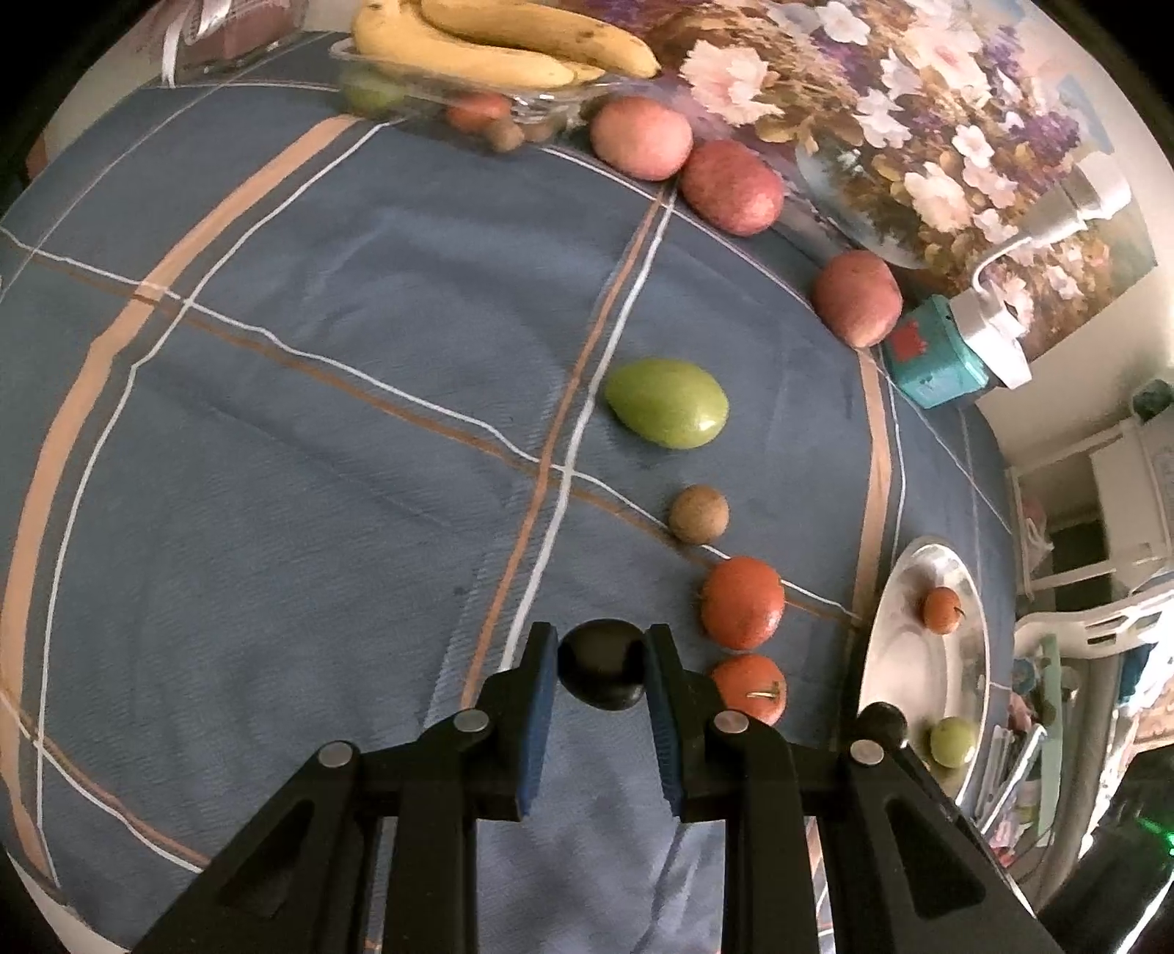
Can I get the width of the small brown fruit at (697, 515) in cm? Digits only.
2.7

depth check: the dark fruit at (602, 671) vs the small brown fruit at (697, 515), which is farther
small brown fruit

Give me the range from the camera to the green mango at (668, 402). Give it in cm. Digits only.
17.5

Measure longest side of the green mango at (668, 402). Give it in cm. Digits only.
5.5

